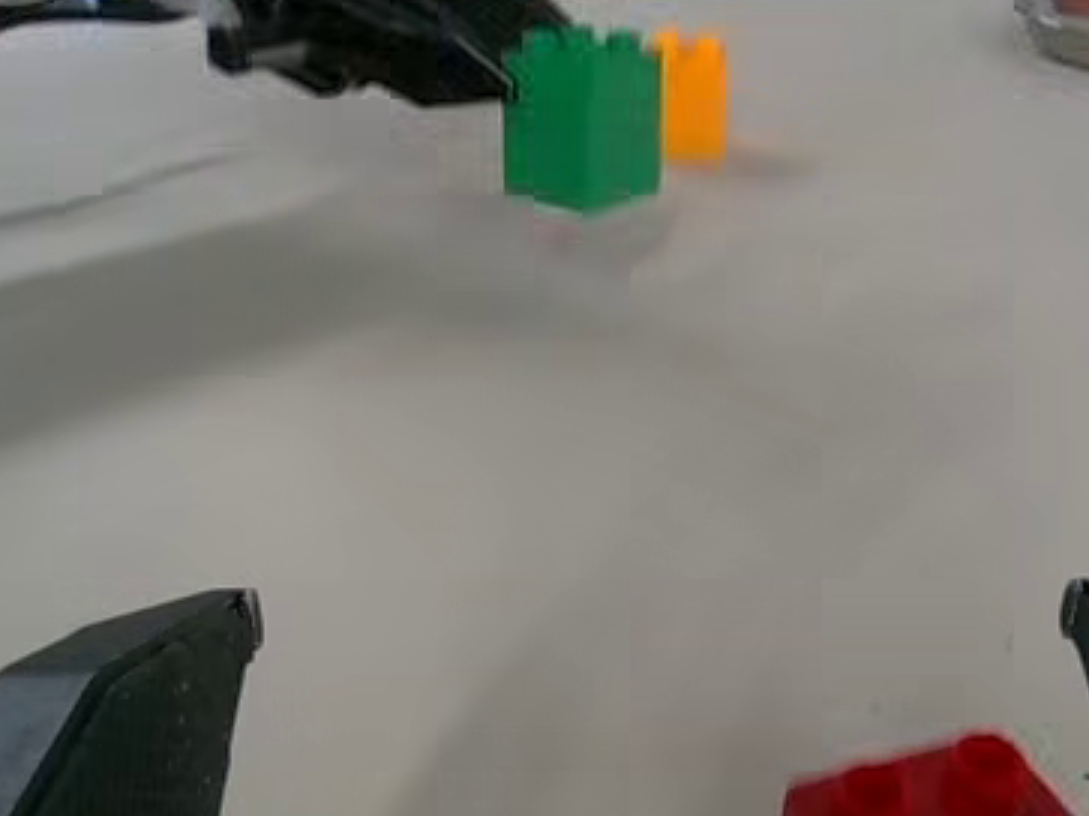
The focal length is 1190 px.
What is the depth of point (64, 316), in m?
0.34
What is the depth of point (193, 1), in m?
0.37
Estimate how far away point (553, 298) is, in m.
0.36
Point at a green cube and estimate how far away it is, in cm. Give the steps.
Location: (586, 109)
Edge pixels: (583, 28), (583, 211)
Span in pixels = 211 - 28 = 183 px
Actual span ≈ 5.4 cm
Distance from the camera = focal length × actual span / span in pixels = 1190 × 5.4 / 183 = 35.1 cm
